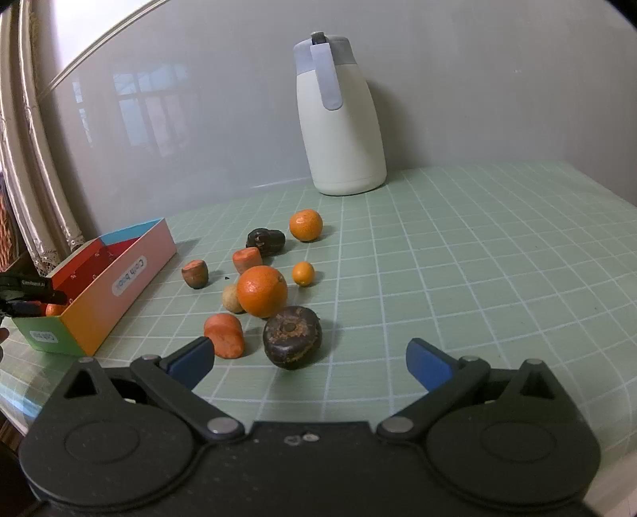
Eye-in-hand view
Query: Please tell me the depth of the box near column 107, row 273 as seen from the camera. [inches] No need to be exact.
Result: 11 inches.
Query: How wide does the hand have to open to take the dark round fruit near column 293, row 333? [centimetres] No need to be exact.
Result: 4 centimetres.
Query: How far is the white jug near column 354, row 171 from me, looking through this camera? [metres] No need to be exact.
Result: 0.43 metres.
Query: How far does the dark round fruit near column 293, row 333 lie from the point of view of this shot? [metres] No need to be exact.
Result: 0.18 metres.
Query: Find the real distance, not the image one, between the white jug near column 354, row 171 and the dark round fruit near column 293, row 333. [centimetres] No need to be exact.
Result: 32 centimetres.
